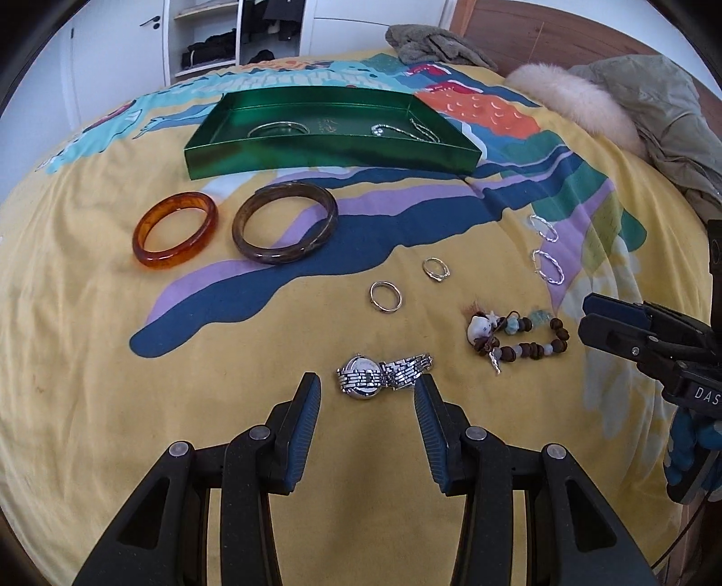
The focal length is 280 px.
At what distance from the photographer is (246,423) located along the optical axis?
0.11 meters

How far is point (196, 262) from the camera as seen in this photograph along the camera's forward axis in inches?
6.15

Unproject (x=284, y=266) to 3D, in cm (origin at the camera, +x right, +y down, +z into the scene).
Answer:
(-5.0, -2.5, 16.2)

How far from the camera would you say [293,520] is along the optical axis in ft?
0.30

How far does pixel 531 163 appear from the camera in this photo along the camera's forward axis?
0.31m

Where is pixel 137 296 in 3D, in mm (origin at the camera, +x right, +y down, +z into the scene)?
(-150, -7, 136)

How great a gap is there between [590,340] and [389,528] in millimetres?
143

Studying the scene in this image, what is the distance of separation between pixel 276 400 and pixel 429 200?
0.650ft

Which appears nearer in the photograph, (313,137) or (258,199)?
(258,199)

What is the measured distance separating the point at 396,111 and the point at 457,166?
7.85 inches

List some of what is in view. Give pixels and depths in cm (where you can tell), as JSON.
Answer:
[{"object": "silver chain", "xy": [401, 131]}, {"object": "green tray", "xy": [316, 158], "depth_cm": 22.5}, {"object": "orange bangle", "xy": [175, 229]}, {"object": "bed cover", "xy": [135, 360], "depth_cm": 11.6}, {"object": "brown bangle", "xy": [285, 223]}, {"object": "beaded bracelet", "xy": [519, 338]}]

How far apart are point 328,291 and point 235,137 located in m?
0.25

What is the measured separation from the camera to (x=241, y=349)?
13.2cm

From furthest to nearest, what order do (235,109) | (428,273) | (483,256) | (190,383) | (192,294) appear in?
(235,109)
(483,256)
(428,273)
(192,294)
(190,383)

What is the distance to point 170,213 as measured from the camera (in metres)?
0.18

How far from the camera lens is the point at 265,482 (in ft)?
0.20

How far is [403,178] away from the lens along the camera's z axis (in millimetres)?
241
